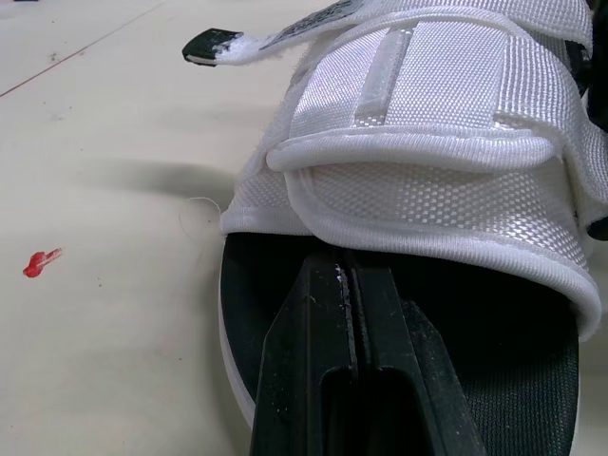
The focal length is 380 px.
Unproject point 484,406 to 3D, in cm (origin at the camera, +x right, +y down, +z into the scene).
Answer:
(4.0, 4.0, 8.3)

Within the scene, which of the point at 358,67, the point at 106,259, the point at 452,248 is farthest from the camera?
the point at 106,259

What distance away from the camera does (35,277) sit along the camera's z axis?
4.91 inches

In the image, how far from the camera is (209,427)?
3.60 inches

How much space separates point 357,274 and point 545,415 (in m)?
0.054

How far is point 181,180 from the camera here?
163mm

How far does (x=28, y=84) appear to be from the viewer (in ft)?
0.790

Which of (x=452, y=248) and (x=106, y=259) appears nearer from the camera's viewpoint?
(x=452, y=248)

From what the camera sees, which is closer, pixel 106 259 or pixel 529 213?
pixel 529 213

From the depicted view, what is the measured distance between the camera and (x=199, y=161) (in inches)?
6.78

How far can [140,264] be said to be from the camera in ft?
0.422

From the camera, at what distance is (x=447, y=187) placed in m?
0.078

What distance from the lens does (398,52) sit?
9.2cm

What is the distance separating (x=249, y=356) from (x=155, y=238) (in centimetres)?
6.6

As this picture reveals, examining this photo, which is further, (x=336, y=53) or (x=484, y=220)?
(x=336, y=53)

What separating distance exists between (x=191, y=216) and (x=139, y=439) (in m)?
0.080

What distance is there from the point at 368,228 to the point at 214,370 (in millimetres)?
59

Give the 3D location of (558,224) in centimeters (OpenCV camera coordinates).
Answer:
(5.7, -0.1, 8.3)

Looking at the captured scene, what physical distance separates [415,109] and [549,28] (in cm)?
5.4

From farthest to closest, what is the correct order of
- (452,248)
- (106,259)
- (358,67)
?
(106,259), (358,67), (452,248)

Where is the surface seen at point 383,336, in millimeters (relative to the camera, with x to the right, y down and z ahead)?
(13, 18, 61)

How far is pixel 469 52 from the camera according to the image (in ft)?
0.290

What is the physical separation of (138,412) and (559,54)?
5.76 inches
